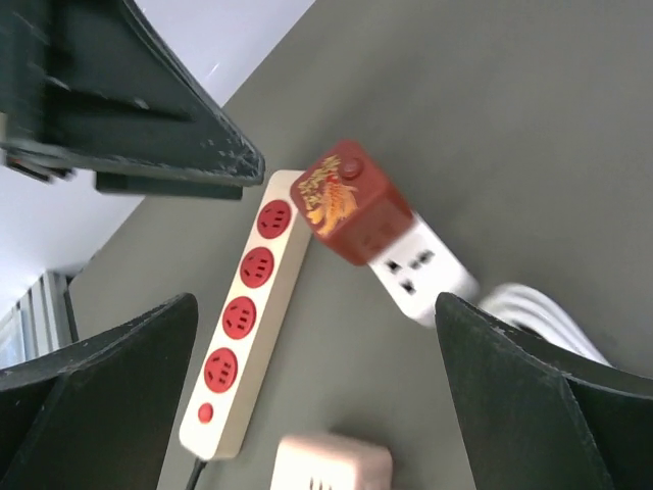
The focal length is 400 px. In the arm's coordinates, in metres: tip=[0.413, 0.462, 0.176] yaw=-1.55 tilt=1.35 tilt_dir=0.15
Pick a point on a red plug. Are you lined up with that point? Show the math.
Red plug: pixel (357, 213)
Where the gripper would land if lowered vertically: (431, 363)
Offset right in the picture ≈ -0.010 m
Offset up in the picture ≈ 0.074 m
Picture right, in the arm's axes = (cos(yaw), sin(yaw)) = (cos(-1.55), sin(-1.55)) = (0.021, -1.000)
Picture up, in the arm's axes = (-sin(yaw), cos(yaw)) = (1.000, 0.021)
Move = offset right × picture right + offset up × picture up = -0.010 × (0.021, -1.000) + 0.074 × (1.000, 0.021) = (0.074, 0.012) m
Target = tip + move = (0.413, 0.462) + (0.074, 0.012) = (0.487, 0.474) m
Distance to move = √(0.074² + 0.012²) = 0.075 m
Lined up (within 0.02 m)? 0.075 ≥ 0.02, so no
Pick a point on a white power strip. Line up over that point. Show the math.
White power strip: pixel (225, 392)
Where the gripper would land if lowered vertically: (431, 363)
Offset right in the picture ≈ -0.161 m
Offset up in the picture ≈ -0.013 m
Picture right, in the arm's axes = (cos(yaw), sin(yaw)) = (cos(-1.55), sin(-1.55)) = (0.021, -1.000)
Picture up, in the arm's axes = (-sin(yaw), cos(yaw)) = (1.000, 0.021)
Move = offset right × picture right + offset up × picture up = -0.161 × (0.021, -1.000) + (-0.013) × (1.000, 0.021) = (-0.016, 0.161) m
Target = tip + move = (0.413, 0.462) + (-0.016, 0.161) = (0.397, 0.623) m
Distance to move = √((-0.016)² + 0.161²) = 0.162 m
Lined up to begin with (within 0.02 m)? 0.162 ≥ 0.02, so no
